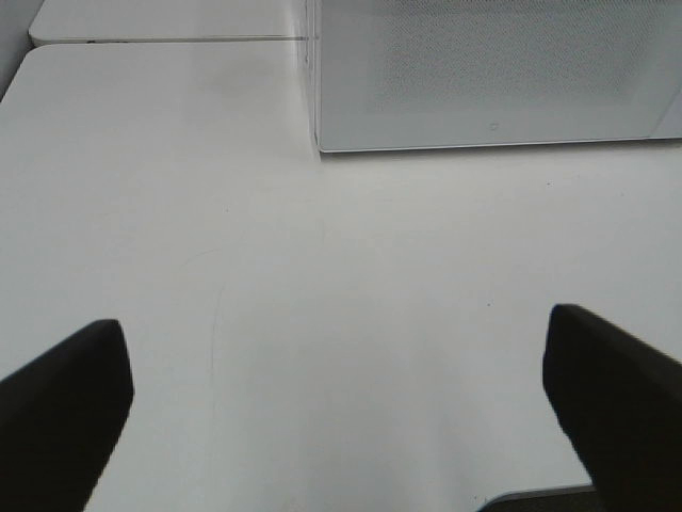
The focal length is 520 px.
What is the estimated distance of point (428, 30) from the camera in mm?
452

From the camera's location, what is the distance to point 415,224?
49.7 centimetres

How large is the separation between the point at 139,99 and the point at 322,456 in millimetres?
456

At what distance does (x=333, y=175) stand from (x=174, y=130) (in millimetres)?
186

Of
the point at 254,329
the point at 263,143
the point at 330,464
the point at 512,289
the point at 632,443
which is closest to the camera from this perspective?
the point at 632,443

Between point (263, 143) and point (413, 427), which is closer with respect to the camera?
point (413, 427)

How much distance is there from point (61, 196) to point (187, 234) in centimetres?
13.5

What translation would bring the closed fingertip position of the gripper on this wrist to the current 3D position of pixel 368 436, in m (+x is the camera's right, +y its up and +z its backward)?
(0.020, -0.109, -0.245)

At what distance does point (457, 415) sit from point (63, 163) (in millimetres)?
446

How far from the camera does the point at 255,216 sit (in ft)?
1.64

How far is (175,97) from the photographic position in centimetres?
61.9

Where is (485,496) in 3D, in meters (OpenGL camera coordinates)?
(0.095, -0.171, -0.344)

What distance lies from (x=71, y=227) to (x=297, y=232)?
205 millimetres

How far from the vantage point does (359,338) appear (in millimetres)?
416

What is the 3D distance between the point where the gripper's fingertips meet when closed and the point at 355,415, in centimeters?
27.3

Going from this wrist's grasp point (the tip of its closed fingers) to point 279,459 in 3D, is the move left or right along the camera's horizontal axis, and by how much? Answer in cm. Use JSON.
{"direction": "left", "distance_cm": 4.0}

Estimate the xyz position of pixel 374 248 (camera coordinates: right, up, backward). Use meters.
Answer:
(0.032, -0.014, -0.478)

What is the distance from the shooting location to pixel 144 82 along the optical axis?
25.06 inches

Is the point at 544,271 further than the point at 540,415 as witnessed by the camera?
Yes

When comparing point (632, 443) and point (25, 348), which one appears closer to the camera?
point (632, 443)

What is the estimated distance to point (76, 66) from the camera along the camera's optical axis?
2.148 feet

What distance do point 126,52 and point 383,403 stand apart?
21.82 inches

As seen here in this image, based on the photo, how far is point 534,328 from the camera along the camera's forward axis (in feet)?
1.40

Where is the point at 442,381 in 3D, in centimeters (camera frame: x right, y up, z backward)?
(7.8, -11.1, -39.4)

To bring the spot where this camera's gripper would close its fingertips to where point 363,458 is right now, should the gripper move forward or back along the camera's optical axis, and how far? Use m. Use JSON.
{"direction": "forward", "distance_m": 0.236}

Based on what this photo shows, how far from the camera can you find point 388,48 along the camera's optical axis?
45.9 centimetres

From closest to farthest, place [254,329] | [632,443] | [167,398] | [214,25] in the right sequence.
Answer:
1. [632,443]
2. [167,398]
3. [254,329]
4. [214,25]
